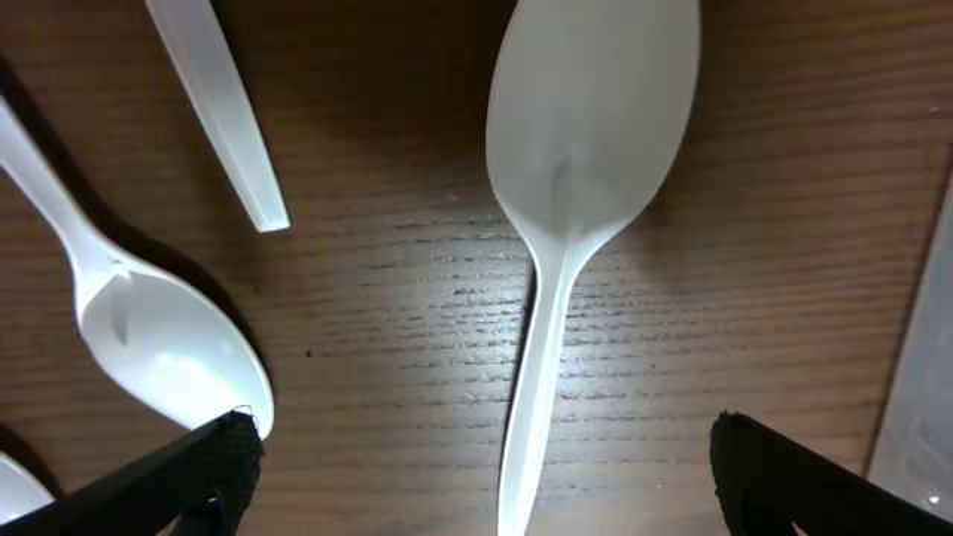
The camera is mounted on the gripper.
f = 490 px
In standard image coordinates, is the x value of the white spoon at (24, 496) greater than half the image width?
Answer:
no
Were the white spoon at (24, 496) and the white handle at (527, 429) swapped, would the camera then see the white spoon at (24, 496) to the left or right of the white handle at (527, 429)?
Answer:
right
